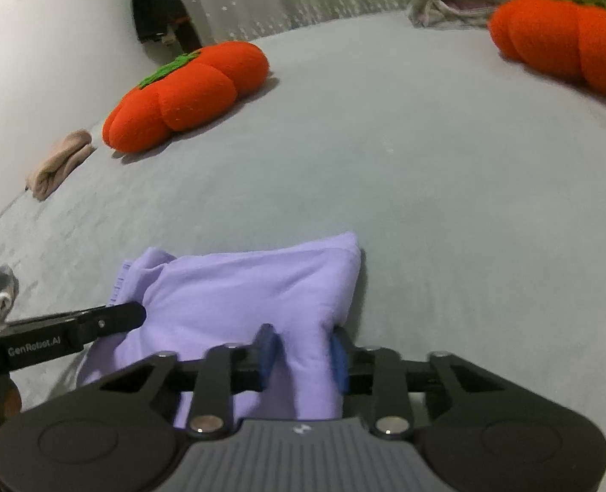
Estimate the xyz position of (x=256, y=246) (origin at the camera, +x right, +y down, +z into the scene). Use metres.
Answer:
(-0.035, 0.000, 0.237)

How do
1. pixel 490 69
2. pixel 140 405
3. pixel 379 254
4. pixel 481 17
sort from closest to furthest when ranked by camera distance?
1. pixel 140 405
2. pixel 379 254
3. pixel 490 69
4. pixel 481 17

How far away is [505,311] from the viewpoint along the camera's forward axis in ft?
0.470

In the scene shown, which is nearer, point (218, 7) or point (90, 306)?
point (90, 306)

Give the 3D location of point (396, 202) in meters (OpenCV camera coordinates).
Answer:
(0.069, -0.032, 0.225)

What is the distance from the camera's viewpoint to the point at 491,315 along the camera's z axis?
145 mm

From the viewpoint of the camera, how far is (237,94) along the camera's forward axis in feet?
1.635

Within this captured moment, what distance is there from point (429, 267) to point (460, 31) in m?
0.720

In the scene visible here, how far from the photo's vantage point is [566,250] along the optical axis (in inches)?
5.92

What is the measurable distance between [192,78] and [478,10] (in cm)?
71.7

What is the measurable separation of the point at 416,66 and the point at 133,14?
2.489 metres

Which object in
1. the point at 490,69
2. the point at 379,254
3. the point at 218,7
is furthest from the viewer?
the point at 218,7

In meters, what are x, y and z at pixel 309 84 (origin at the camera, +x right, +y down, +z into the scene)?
(0.011, -0.270, 0.482)

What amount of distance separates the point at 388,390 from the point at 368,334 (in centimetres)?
9.4

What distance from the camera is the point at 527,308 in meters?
0.139

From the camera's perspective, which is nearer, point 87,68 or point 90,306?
point 90,306

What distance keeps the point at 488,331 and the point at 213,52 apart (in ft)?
1.962

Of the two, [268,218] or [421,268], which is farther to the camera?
[268,218]

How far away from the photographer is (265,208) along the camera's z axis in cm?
26.6

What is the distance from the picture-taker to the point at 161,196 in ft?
1.153

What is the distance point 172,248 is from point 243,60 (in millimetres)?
384

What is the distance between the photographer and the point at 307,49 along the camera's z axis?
724 millimetres

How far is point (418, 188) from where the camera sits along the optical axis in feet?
0.750
